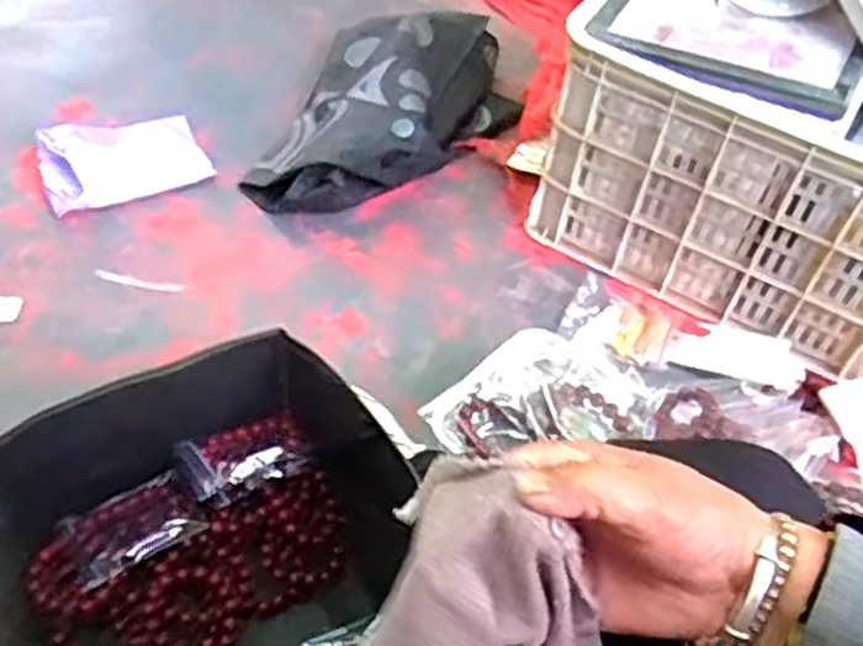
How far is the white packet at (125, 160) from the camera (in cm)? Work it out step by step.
Opposite edges: (43, 185), (204, 151)
Real size: about 21.8 cm
Apparent size = sqrt((204 - 43)^2 + (185 - 151)^2) = 165 px
Focal length: about 920 px
Depth = focal length * real size / apparent size = 920 * 21.8 / 165 = 121.6 cm
